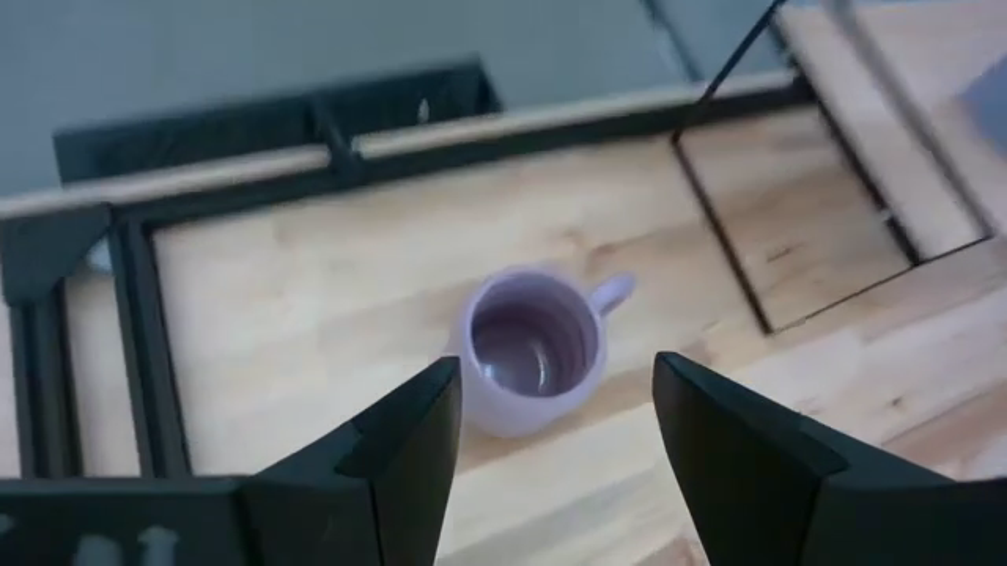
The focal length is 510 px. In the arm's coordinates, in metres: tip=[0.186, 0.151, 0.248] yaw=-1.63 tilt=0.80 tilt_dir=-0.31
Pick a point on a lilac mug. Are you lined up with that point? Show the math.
Lilac mug: pixel (534, 346)
Where the gripper would land if lowered straight down: (430, 470)
Error right in the picture ≈ 0.066 m
Error up in the picture ≈ 0.083 m
Picture right, in the arm's axes = (cos(yaw), sin(yaw)) = (cos(-1.63), sin(-1.63)) = (-0.059, -0.998)
Picture up, in the arm's axes = (-sin(yaw), cos(yaw)) = (0.998, -0.059)
Move = error right * picture right + error up * picture up = 0.066 * (-0.059, -0.998) + 0.083 * (0.998, -0.059) = (0.079, -0.071) m
Target = tip + move = (0.186, 0.151) + (0.079, -0.071) = (0.265, 0.080) m
Length of the move = sqrt(0.079^2 + (-0.071)^2) = 0.106 m
Lined up (within 0.02 m)? 0.106 >= 0.02, so no
